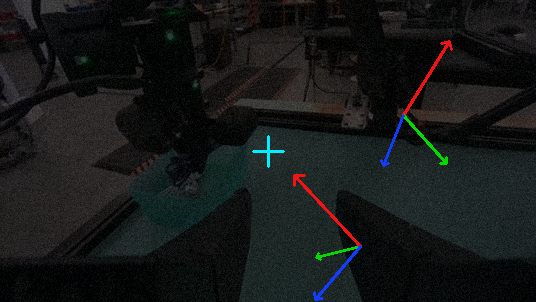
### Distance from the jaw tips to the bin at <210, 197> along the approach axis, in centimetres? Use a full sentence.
The approach-axis offset between the TCP and the bin at <210, 197> is 22.5 cm.

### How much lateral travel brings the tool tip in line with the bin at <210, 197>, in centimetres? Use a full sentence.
Centering the tool tip on the bin at <210, 197> calls for a sideways translation of 9.1 cm left.

